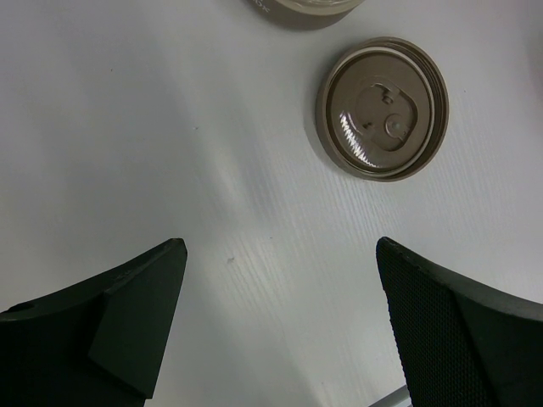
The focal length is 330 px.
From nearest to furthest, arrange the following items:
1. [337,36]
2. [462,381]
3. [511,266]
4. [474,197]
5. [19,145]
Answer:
[462,381] < [19,145] < [337,36] < [474,197] < [511,266]

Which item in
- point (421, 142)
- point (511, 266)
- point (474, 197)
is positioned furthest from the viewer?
point (511, 266)

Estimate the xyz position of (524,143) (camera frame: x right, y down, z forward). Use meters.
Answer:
(0.249, -0.060, 0.327)

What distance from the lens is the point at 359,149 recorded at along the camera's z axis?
276 mm

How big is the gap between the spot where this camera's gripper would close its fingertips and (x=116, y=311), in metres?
0.075

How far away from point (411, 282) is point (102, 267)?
0.720 feet

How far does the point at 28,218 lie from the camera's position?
227mm

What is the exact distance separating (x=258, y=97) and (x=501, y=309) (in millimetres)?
224

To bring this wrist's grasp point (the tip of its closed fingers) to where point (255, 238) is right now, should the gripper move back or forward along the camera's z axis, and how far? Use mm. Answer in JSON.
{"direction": "forward", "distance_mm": 120}

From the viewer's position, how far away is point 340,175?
28.2 cm

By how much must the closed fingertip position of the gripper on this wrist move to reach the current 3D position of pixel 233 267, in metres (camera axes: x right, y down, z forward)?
(-0.035, 0.032, 0.118)

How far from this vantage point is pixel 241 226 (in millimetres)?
266

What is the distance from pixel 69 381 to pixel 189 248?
18.7 cm

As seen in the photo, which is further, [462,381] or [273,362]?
[273,362]

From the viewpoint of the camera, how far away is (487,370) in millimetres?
69

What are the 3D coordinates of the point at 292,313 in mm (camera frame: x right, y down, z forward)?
(14, 94, 285)

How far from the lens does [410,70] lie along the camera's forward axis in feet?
0.915

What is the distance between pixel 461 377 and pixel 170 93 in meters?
0.238

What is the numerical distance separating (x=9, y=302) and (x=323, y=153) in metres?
0.256

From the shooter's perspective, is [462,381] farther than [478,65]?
No

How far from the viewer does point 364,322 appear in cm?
30.4

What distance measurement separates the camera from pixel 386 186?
29.4cm

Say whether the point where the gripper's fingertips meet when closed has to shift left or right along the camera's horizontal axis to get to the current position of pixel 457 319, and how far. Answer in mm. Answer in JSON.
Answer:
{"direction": "right", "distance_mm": 43}

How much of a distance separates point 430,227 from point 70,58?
323mm

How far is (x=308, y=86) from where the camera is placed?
0.876ft

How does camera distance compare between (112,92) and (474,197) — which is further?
(474,197)

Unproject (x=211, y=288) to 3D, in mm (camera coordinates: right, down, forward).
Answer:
(-51, 68, 265)
